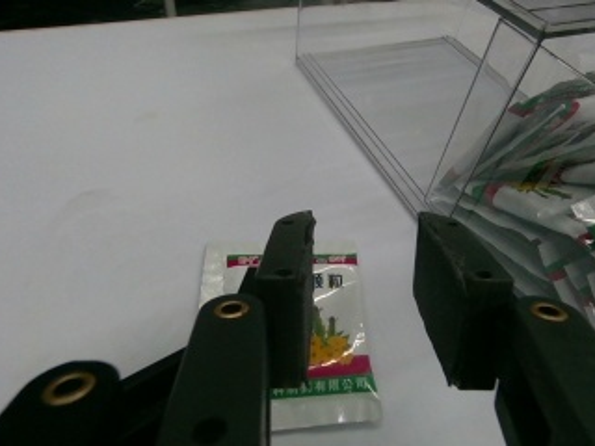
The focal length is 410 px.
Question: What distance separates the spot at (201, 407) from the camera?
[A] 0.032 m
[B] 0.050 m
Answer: B

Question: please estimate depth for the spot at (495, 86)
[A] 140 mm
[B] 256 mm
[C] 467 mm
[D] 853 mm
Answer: A

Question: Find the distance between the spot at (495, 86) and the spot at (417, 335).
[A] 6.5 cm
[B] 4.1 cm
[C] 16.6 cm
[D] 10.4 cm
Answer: D

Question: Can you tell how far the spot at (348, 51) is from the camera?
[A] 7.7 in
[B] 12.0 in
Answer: B

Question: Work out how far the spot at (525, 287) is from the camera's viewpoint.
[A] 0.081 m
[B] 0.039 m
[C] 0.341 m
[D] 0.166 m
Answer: D

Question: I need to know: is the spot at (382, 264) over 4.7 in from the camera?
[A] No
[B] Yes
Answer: B

